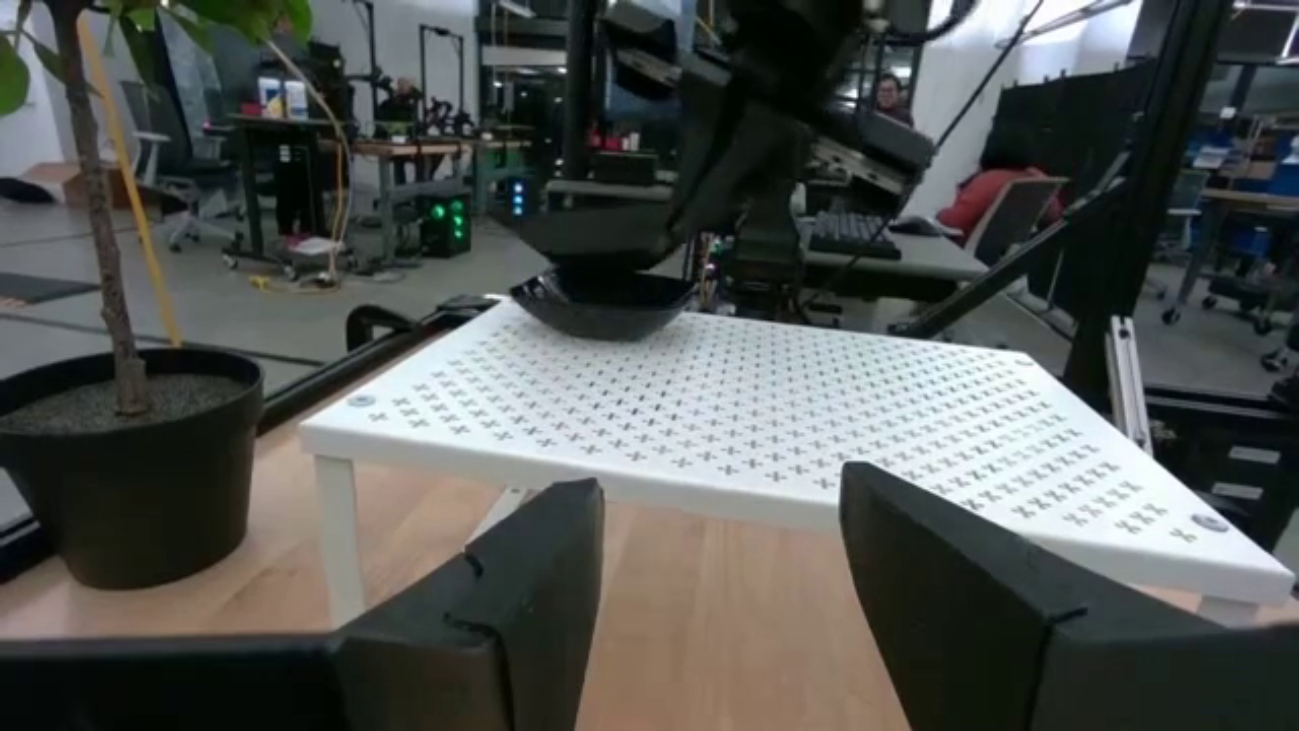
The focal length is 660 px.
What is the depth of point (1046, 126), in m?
3.334
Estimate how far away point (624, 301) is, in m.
0.366
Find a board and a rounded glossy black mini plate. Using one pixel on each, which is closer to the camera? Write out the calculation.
Board: pixel (810, 415), depth ≈ 27.8 cm
Rounded glossy black mini plate: pixel (599, 305), depth ≈ 35.8 cm
Depths: 27.8 < 35.8
Closer to the camera: board
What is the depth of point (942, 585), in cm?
7.5
